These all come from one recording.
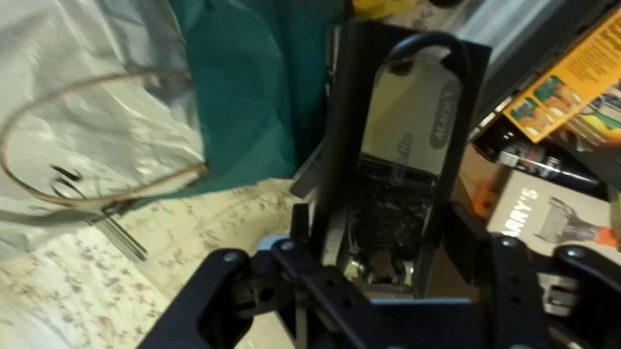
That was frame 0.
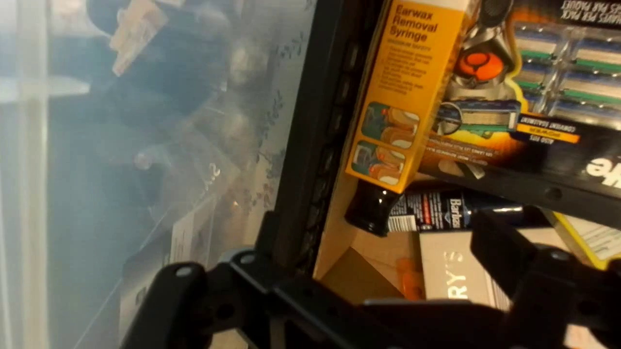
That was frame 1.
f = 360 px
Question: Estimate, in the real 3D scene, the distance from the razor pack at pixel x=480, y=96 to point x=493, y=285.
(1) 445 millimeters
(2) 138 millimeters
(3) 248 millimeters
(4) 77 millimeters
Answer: 2

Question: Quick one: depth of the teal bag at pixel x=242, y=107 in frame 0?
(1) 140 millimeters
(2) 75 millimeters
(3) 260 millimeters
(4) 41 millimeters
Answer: 3

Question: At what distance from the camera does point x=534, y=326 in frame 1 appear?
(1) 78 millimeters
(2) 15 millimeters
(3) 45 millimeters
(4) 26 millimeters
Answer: 1

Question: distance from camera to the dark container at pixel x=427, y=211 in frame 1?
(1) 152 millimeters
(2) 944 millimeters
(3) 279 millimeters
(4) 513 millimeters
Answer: 3

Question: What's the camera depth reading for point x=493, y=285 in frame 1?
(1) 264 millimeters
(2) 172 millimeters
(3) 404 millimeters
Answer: 1

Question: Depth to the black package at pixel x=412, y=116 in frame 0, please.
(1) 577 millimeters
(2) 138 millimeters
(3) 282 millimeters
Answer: 2

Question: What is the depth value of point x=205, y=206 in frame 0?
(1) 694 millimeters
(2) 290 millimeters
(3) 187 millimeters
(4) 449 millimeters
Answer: 1

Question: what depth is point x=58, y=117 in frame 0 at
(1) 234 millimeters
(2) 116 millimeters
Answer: 1

